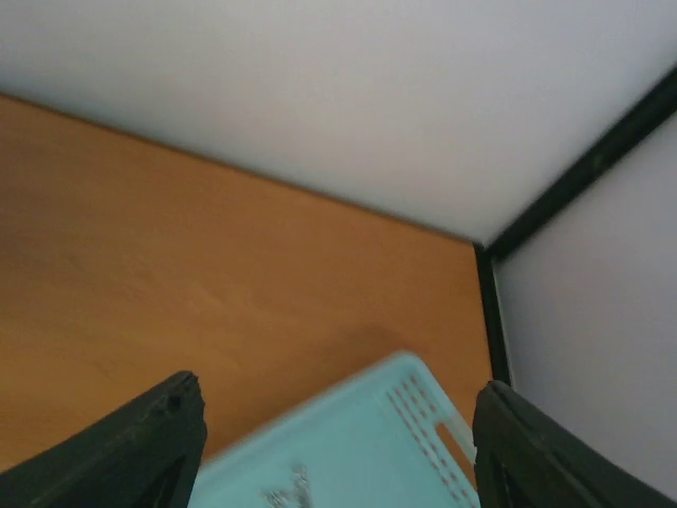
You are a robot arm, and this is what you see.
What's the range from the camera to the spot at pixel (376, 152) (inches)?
22.1 in from the camera.

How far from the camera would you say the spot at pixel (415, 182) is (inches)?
The spot at pixel (415, 182) sits about 23.4 in away.

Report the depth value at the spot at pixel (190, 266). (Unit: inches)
About 18.1 in.

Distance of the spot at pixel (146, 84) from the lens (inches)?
Somewhere near 20.1 in.

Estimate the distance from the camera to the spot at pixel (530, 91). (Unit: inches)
About 18.6 in from the camera.

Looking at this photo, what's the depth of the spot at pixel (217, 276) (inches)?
Somewhere near 18.2 in.

